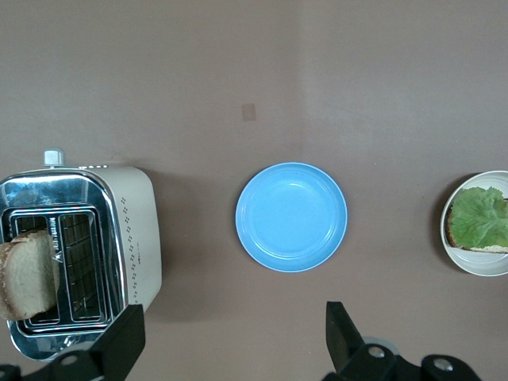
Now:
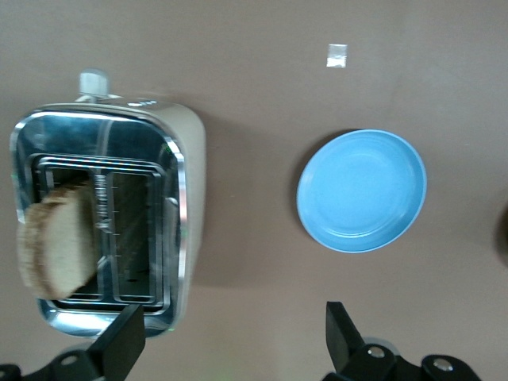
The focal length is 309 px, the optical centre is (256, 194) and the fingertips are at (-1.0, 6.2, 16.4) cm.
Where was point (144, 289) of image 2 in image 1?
[96, 311]
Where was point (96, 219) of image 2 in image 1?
[52, 253]
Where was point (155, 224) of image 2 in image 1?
[97, 251]
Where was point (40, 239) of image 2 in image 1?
[4, 267]
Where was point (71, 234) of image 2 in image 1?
[32, 266]
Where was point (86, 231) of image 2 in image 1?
[46, 266]
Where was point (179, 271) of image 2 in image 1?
[118, 289]
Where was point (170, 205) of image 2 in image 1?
[105, 234]
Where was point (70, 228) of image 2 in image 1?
[31, 262]
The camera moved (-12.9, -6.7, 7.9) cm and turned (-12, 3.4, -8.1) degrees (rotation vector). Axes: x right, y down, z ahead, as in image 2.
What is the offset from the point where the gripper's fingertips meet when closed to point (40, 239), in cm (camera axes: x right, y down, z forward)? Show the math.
Match in image 1: (4, 267)
Lens distortion: small
Corrected for the turn = (4, 267) rotated by (12, -3.4, 8.1) degrees = (-27, 165)
Parallax in y = 165 - 239 = -74 px
Pixels from centre = 165 - 194 = -29 px
Depth = (focal length × move down - pixels from centre × move ahead) / parallax = (309 × (-6.7) - (-29) × 7.9) / (-74) = (-2070.3 - (-229.1)) / (-74) = -1841.2 / (-74) = 24.9 cm
Right of the camera ≈ -17.7 cm
Down from the camera ≈ 3.7 cm
Offset = (right, down, depth) - fingertips = (-17.7, 3.7, 24.9) - (-1.0, 6.2, 16.4) = (-16.7, -2.5, 8.5) cm
Is that point where the fingertips would close? no
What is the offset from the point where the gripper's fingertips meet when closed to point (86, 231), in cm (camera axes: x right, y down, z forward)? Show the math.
Match in image 1: (46, 266)
Lens distortion: small
Corrected for the turn = (46, 266) rotated by (12, -3.4, 8.1) degrees = (18, 170)
Parallax in x = 18 - 86 = -68 px
Pixels from centre = 18 - 256 = -238 px
Depth = (focal length × move right - pixels from centre × move ahead) / parallax = (309 × (-12.9) - (-238) × 7.9) / (-68) = (-3986.1 - (-1880.2)) / (-68) = -2105.9 / (-68) = 31.0 cm
Right of the camera ≈ -17.3 cm
Down from the camera ≈ 3.8 cm
Offset = (right, down, depth) - fingertips = (-17.3, 3.8, 31.0) - (-1.0, 6.2, 16.4) = (-16.3, -2.4, 14.6) cm
Is that point where the fingertips would close? no
